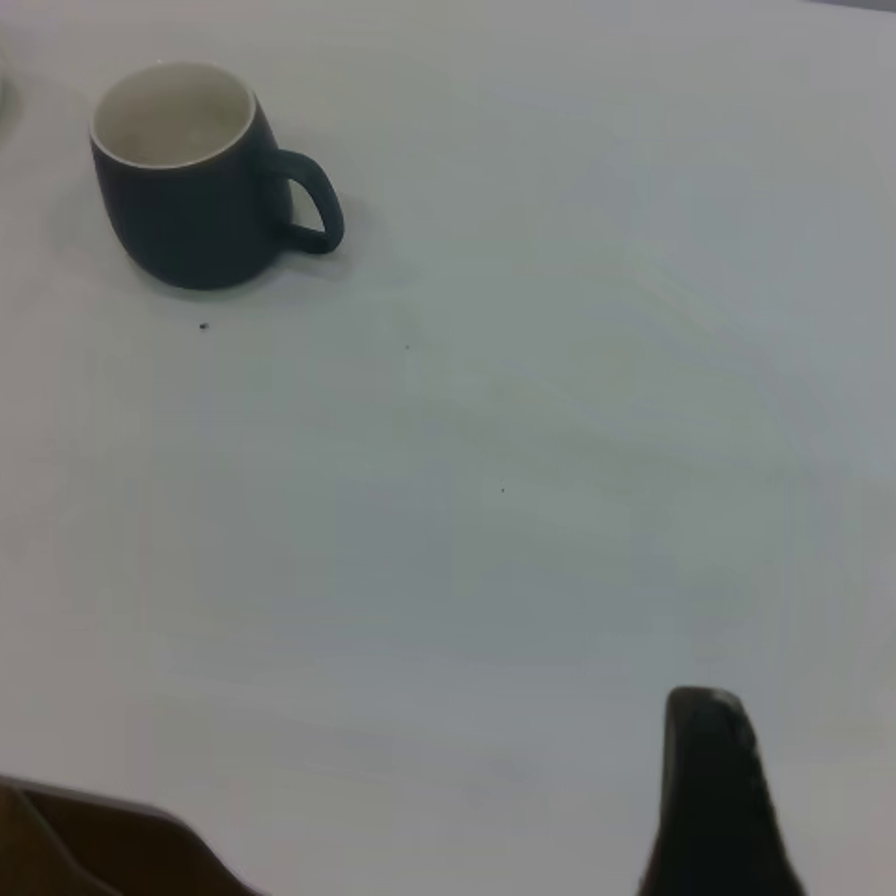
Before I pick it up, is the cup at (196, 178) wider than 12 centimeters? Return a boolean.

False

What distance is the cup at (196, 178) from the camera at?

~538 millimeters

